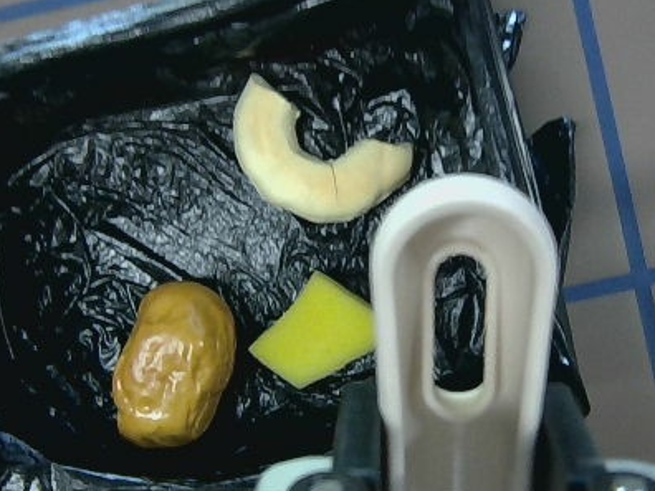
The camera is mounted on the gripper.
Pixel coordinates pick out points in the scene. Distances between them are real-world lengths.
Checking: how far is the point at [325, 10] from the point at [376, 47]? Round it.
6 centimeters

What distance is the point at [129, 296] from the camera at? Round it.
45 centimeters

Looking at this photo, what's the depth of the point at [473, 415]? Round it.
14 centimeters

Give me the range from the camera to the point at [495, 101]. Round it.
37 centimeters

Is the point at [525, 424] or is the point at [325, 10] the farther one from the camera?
the point at [325, 10]

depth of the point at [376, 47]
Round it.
42 centimeters

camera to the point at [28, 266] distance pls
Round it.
46 centimeters

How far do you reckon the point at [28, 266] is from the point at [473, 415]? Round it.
37 centimeters

